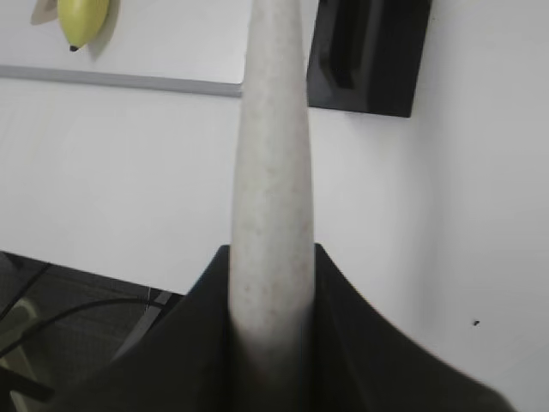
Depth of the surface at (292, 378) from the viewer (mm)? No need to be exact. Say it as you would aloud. Eighty-five millimetres.
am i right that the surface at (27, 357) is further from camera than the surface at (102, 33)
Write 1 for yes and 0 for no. 1
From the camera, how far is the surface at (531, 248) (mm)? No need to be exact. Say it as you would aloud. Two hundred eighty millimetres.
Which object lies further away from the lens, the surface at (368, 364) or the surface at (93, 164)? The surface at (93, 164).
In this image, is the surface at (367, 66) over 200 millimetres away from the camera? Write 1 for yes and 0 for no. 1
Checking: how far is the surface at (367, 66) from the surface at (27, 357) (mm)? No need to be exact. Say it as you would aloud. One thousand four hundred thirteen millimetres.
